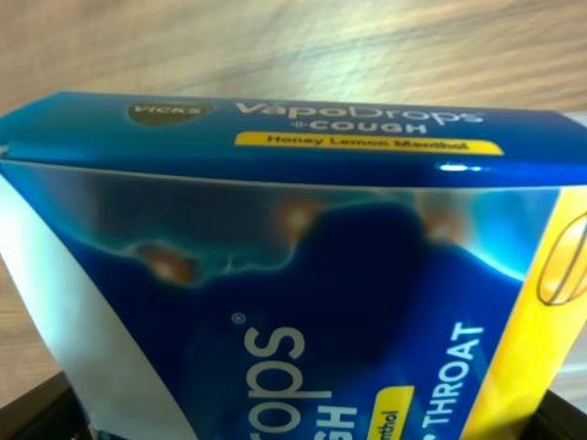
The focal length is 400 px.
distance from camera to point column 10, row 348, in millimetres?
254 mm
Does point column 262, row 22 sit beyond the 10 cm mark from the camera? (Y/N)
Y
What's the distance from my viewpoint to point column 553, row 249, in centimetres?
4.7 cm
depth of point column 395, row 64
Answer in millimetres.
236 mm
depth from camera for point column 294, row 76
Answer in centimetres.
23.4 cm
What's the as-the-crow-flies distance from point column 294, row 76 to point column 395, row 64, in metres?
0.061 m
